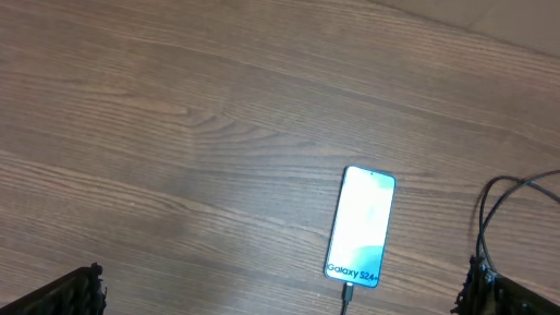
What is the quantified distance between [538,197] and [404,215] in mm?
225

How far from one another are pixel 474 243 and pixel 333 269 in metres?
0.218

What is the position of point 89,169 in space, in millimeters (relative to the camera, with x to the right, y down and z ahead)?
(-251, 16, 459)

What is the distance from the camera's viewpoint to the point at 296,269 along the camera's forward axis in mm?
472

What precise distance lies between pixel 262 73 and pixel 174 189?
8.20 inches

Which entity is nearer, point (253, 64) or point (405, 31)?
point (253, 64)

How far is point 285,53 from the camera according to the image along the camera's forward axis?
53.7 centimetres

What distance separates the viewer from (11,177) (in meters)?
0.443

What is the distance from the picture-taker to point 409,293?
489mm

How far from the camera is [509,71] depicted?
59.0cm

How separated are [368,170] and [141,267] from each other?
33.7 cm

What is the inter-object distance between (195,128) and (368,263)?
0.302 meters

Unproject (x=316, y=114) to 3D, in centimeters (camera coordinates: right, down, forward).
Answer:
(5.3, -6.2, 52.3)

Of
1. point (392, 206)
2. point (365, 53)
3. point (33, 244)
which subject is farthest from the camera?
point (365, 53)

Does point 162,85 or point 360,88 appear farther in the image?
point 360,88

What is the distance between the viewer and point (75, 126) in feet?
1.534

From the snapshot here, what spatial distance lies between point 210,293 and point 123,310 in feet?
0.355

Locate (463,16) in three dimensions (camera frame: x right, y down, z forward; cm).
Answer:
(29.4, -22.5, 57.2)

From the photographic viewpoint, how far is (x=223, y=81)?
51.3cm

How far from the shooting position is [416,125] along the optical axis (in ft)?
1.783

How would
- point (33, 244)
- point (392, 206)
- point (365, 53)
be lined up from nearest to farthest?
point (33, 244), point (392, 206), point (365, 53)

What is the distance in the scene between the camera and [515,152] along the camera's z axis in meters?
0.560
